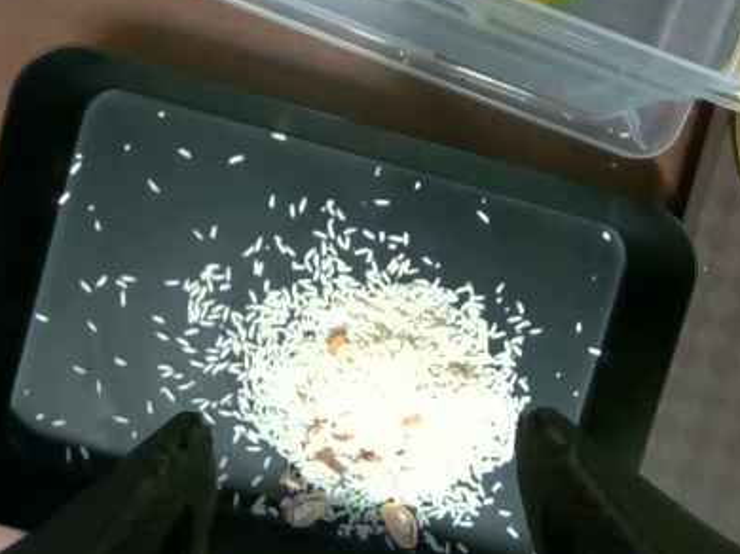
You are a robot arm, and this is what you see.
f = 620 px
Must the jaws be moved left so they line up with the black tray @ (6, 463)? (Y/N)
Y
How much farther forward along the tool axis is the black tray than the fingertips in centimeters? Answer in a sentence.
Along the gripper's pointing direction, the black tray lies ahead of the fingertips by 12.3 centimeters.
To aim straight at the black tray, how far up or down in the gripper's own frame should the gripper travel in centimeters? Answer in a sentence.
To line the gripper up with the black tray in its own frame, it must move 13.9 centimeters down.
